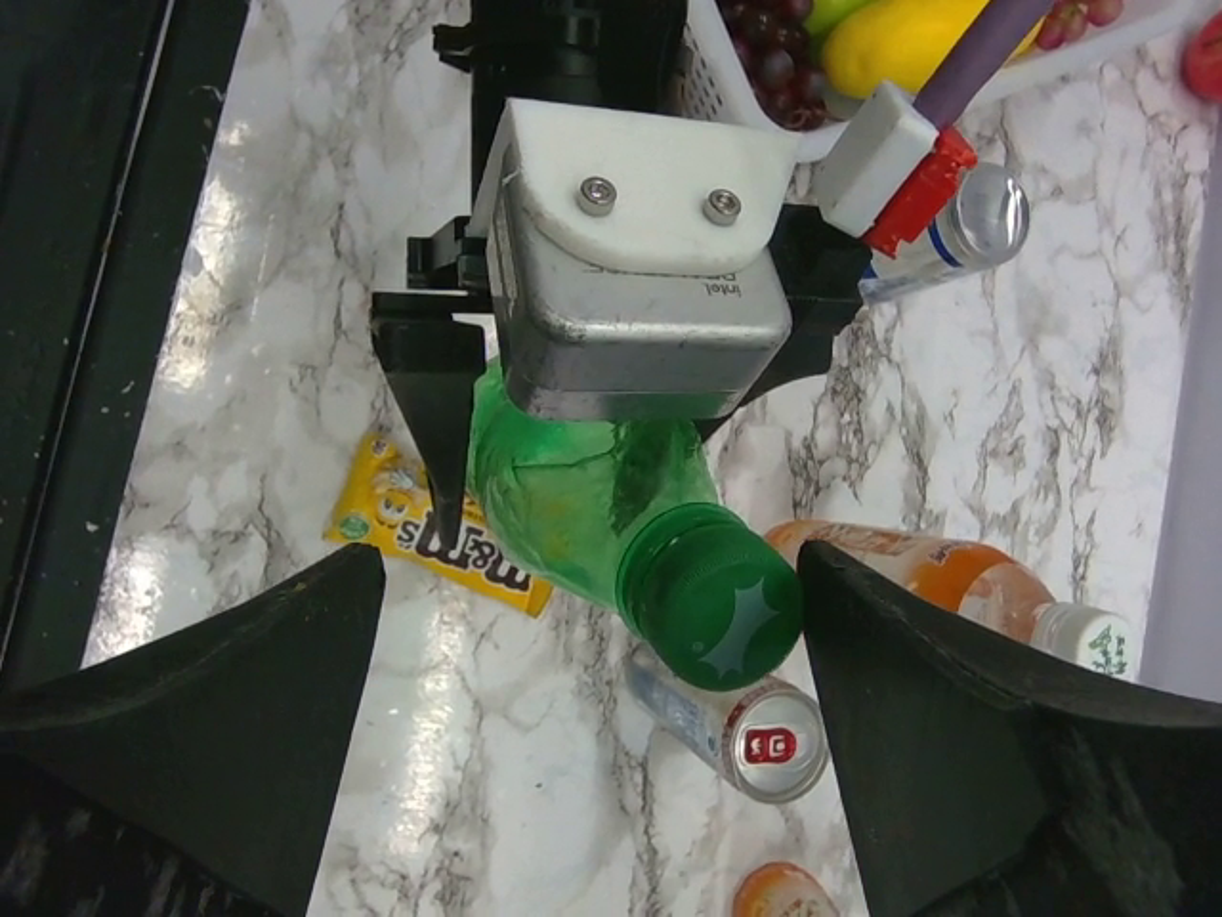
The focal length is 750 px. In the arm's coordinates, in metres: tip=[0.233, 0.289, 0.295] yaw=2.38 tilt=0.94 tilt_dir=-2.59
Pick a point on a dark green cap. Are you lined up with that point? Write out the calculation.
Dark green cap: at (720, 612)
Going straight down, the gripper lands at: (557, 552)
Offset right in the picture ≈ 0.019 m
Offset up in the picture ≈ -0.008 m
Picture right, in the arm's axes = (cos(yaw), sin(yaw)) = (cos(2.38), sin(2.38)) = (-0.724, 0.690)
Picture up, in the arm's axes = (-sin(yaw), cos(yaw)) = (-0.690, -0.724)
Move = offset right × picture right + offset up × picture up = 0.019 × (-0.724, 0.690) + (-0.008) × (-0.690, -0.724) = (-0.008, 0.019) m
Target = tip + move = (0.233, 0.289) + (-0.008, 0.019) = (0.225, 0.308) m
Distance to move = √((-0.008)² + 0.019²) = 0.021 m
Lined up (within 0.02 m)? 0.021 ≥ 0.02, so no
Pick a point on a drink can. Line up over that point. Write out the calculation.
Drink can: at (774, 742)
Going straight down, the gripper lands at: (557, 552)
Offset right in the picture ≈ 0.131 m
Offset up in the picture ≈ -0.099 m
Picture right, in the arm's axes = (cos(yaw), sin(yaw)) = (cos(2.38), sin(2.38)) = (-0.724, 0.690)
Picture up, in the arm's axes = (-sin(yaw), cos(yaw)) = (-0.690, -0.724)
Move = offset right × picture right + offset up × picture up = 0.131 × (-0.724, 0.690) + (-0.099) × (-0.690, -0.724) = (-0.027, 0.162) m
Target = tip + move = (0.233, 0.289) + (-0.027, 0.162) = (0.206, 0.451) m
Distance to move = √((-0.027)² + 0.162²) = 0.164 m
Lined up before the move (within 0.02 m)? 0.164 ≥ 0.02, so no
